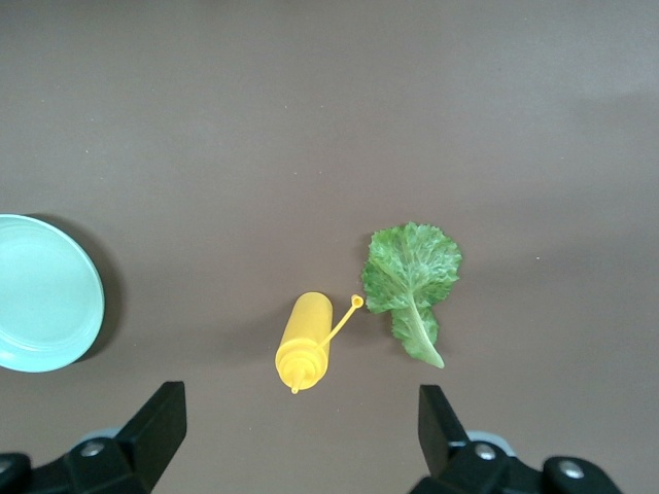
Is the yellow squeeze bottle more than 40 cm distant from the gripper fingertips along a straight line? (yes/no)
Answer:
no
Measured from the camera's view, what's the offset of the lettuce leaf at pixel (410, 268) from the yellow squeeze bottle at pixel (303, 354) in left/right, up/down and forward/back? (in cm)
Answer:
right by 11.5, up by 6.9, forward by 11.4
